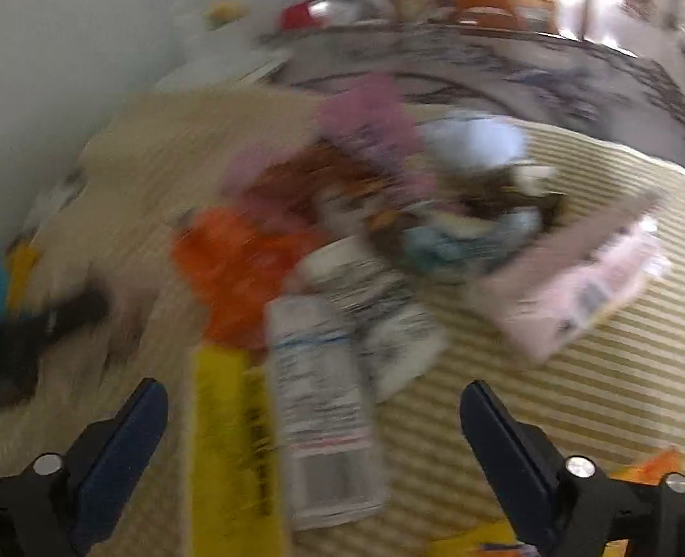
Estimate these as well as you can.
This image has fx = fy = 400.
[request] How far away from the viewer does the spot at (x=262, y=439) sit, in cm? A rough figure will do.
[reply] 17
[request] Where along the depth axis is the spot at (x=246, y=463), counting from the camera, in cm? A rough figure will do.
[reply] 17
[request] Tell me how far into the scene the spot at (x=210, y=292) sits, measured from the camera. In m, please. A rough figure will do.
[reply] 0.24
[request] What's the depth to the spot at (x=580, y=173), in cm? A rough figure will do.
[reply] 30
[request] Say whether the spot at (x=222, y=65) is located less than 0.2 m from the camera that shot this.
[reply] Nope
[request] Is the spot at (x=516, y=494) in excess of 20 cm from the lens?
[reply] Nope
